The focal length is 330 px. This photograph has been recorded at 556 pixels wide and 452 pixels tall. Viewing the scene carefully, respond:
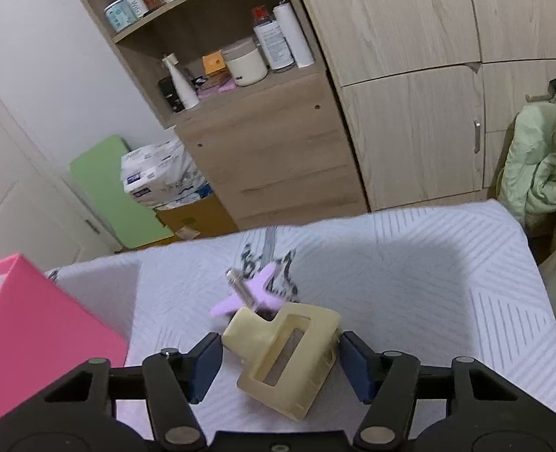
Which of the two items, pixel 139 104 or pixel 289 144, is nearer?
pixel 289 144

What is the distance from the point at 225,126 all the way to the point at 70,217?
1060 mm

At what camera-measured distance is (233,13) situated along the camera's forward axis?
0.880 m

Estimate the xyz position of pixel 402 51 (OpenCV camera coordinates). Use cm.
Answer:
(28.1, -40.9, 64.8)

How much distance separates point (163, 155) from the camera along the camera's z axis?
111.1 cm

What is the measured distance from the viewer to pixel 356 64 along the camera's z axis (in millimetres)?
692

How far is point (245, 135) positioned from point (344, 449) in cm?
89.3

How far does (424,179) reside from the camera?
901mm

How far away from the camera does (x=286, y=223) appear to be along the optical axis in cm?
111.3

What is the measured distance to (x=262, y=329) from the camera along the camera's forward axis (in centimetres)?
13.9

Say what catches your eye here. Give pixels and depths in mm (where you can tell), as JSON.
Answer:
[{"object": "pink box", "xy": [13, 344], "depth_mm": 126}, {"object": "purple star clip", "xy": [252, 298]}]

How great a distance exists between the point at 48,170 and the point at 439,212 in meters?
1.684

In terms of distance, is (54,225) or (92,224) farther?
(92,224)

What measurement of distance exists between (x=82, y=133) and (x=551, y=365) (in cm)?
160.3

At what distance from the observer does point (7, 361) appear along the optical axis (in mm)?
118

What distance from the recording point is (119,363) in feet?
0.652

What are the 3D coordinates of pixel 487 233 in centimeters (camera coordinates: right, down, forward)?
(12.9, 0.2, 17.5)

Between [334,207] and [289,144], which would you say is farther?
[334,207]
